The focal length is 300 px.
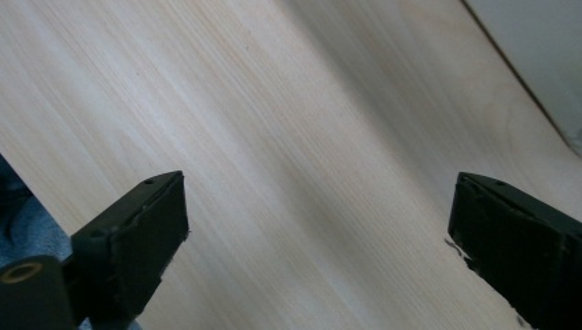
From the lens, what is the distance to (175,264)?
0.588 ft

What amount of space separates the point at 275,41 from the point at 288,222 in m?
0.10

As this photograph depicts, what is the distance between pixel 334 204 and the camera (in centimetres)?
17.5

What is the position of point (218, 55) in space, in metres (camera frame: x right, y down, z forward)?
(-0.042, -0.063, 0.173)

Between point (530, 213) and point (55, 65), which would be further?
point (55, 65)

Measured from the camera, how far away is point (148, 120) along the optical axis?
176 mm

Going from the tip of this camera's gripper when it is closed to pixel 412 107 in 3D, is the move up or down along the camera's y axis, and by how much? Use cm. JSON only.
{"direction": "up", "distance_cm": 3.9}

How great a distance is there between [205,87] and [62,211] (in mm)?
115

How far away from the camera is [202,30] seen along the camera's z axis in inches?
6.81

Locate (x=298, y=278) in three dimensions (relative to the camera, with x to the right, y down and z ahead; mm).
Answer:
(5, 68, 178)

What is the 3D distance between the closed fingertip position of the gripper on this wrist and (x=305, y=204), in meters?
0.07

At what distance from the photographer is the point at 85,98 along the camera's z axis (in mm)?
176

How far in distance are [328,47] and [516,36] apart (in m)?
0.10

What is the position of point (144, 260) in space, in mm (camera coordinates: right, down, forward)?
(-35, 23, 71)

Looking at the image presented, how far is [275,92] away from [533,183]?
15.9 cm

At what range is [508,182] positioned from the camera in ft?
0.57

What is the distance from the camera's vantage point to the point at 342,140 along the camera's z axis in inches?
6.83

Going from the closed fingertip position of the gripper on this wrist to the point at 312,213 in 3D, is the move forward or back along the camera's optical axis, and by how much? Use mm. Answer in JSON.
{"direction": "forward", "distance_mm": 63}

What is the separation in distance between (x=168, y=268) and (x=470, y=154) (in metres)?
0.19

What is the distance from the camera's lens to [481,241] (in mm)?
80

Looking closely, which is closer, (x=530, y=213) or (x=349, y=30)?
(x=530, y=213)

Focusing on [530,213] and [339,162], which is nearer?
[530,213]

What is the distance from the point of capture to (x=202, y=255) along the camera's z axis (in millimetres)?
179

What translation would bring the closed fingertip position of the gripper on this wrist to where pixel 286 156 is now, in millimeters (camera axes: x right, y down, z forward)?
(-11, -12, 62)

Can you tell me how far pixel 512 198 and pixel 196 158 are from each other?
0.496 feet
